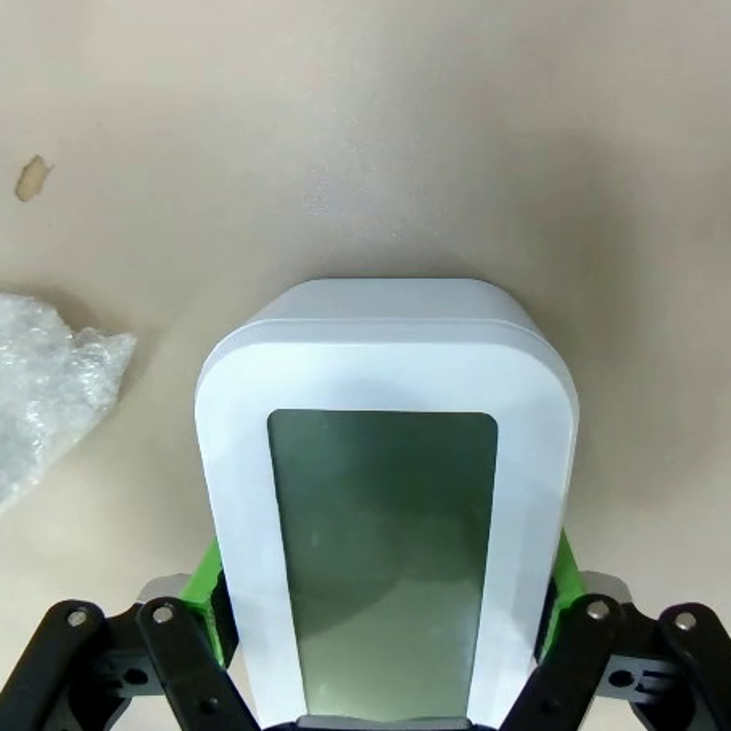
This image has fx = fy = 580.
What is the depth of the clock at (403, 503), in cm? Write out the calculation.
Physical span ≈ 6.1 cm
Endpoints: (211, 503), (564, 503)
Apparent span = 564 - 211 = 353 px
Distance = focal length × physical span / apparent span = 580 × 6.1 / 353 = 10.0 cm
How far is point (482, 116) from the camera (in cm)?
12.1
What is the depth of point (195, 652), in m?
0.086
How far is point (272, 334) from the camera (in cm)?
8.9
